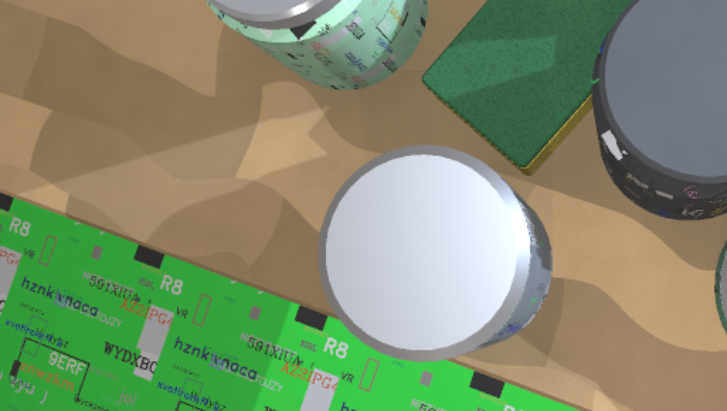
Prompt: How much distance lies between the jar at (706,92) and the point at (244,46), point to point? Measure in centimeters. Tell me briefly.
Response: It's about 24.0 cm.

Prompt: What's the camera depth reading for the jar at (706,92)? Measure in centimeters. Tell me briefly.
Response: That's 30.2 cm.

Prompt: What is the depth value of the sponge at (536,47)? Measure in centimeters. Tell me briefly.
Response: It's 40.1 cm away.

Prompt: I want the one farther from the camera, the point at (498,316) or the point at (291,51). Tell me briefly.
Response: It's the point at (291,51).

